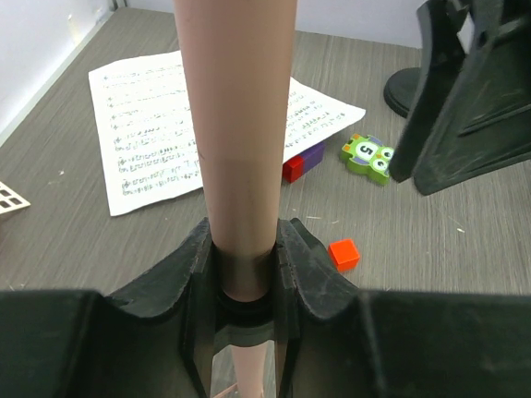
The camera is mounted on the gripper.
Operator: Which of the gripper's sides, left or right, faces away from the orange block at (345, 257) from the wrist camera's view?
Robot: left
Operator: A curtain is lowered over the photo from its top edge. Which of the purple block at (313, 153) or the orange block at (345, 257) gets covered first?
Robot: the purple block
